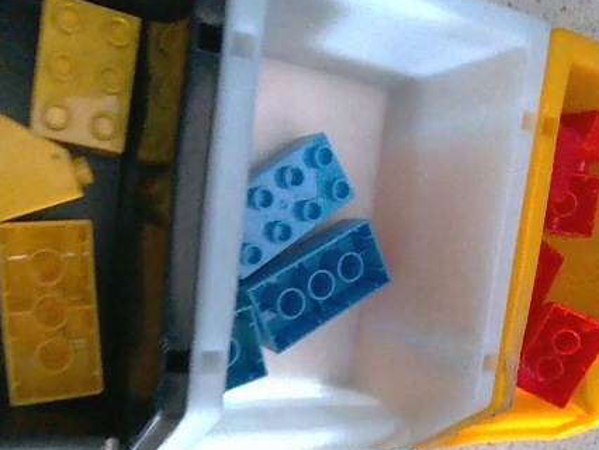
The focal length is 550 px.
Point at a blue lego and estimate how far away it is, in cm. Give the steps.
Location: (333, 269)
Edge pixels: (259, 317), (375, 241)
Size in the image = √((375 - 259)² + (317 - 241)²) = 139 px
Real size ≈ 6.2 cm
Depth = focal length × real size / size in the image = 550 × 6.2 / 139 = 24.5 cm
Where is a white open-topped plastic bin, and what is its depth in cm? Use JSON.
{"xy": [418, 73], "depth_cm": 23.1}
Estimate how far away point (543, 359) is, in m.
0.275
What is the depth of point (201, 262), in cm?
15.3
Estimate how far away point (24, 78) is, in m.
0.195
